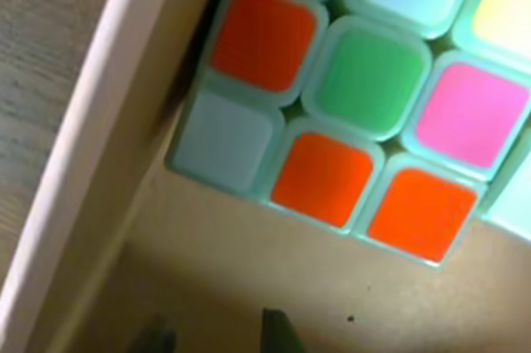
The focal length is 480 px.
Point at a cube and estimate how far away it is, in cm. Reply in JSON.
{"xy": [373, 61], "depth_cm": 8.1}
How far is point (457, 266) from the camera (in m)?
0.15
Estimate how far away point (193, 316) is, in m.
0.16
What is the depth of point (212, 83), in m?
0.09
